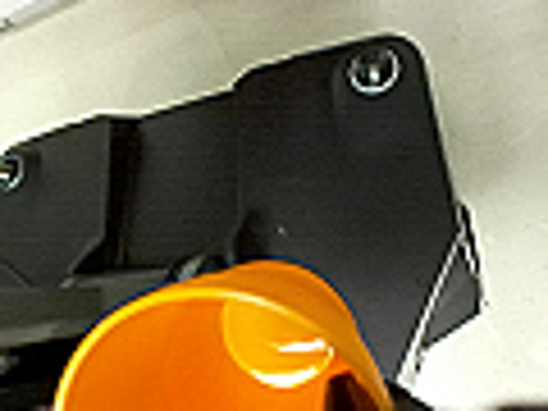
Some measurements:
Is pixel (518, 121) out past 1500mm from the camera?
no
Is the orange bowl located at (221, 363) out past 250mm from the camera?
no
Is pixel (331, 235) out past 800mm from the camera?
no
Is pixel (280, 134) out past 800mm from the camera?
no
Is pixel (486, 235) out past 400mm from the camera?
yes
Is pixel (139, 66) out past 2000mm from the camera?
no
